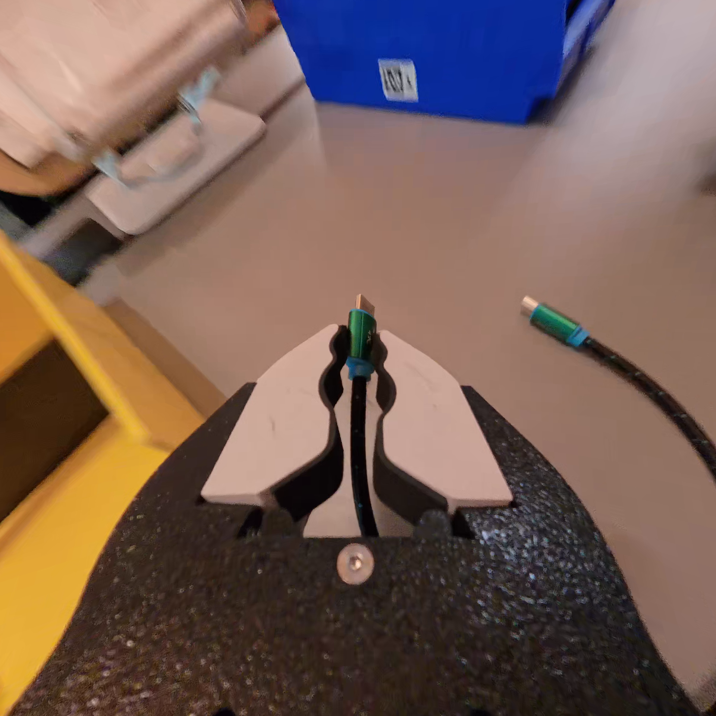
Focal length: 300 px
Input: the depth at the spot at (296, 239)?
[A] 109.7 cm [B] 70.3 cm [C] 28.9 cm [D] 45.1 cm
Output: C
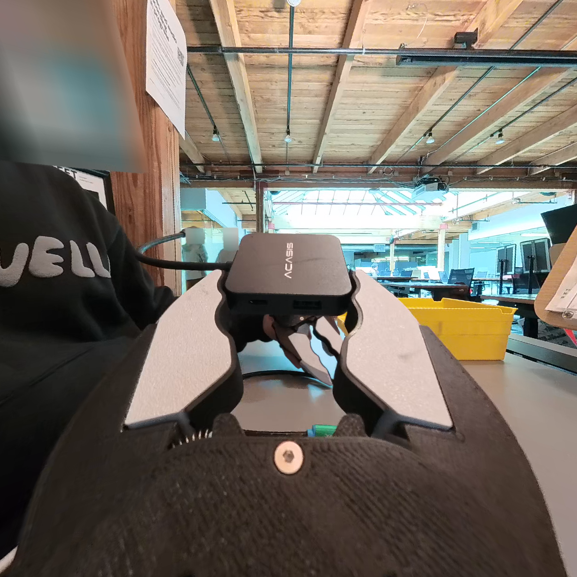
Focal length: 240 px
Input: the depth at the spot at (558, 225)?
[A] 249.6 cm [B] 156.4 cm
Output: B
